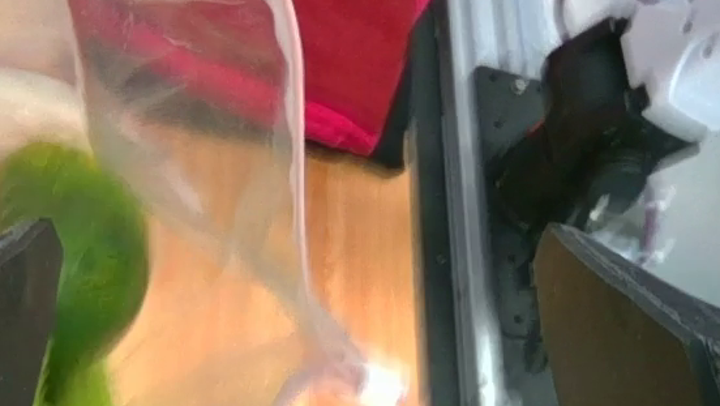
**Question:** Tell me which of the spot at (x=502, y=332) and the spot at (x=578, y=302) is more distant from the lens.
[1] the spot at (x=578, y=302)
[2] the spot at (x=502, y=332)
**Answer:** [2] the spot at (x=502, y=332)

**Question:** What depth does the camera see the spot at (x=303, y=11) at?
[1] 25 cm
[2] 52 cm
[3] 12 cm
[4] 5 cm
**Answer:** [2] 52 cm

**Question:** i need the depth for the spot at (x=526, y=101)
[1] 28 cm
[2] 134 cm
[3] 62 cm
[4] 292 cm
**Answer:** [3] 62 cm

**Question:** In this picture, how far from the camera is the spot at (x=474, y=375)?
[1] 109 cm
[2] 52 cm
**Answer:** [2] 52 cm

**Question:** Is the separation between the spot at (x=351, y=25) and the camera under 80 cm?
[1] Yes
[2] No
**Answer:** [1] Yes

**Question:** Report the depth value at the spot at (x=509, y=349).
[1] 53 cm
[2] 38 cm
**Answer:** [1] 53 cm

